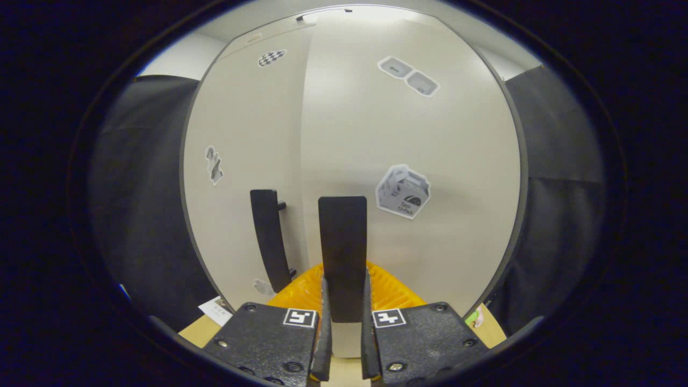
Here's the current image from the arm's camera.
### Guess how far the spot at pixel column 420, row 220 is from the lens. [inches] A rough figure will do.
6 inches

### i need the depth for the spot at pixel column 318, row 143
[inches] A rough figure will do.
6 inches

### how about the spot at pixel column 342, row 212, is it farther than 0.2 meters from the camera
No

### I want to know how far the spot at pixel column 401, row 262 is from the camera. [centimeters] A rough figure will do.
15 centimeters

